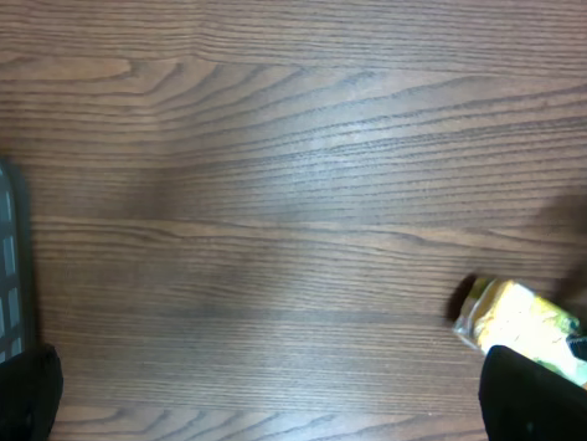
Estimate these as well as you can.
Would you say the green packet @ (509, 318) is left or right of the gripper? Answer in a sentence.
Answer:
For the green packet @ (509, 318), it's right.
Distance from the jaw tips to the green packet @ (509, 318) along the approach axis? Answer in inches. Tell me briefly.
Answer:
About 6.3 in along the axis.
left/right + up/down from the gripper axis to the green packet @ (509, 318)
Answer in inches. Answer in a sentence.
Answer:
Go 7.0 in to the right and 4.6 in down.
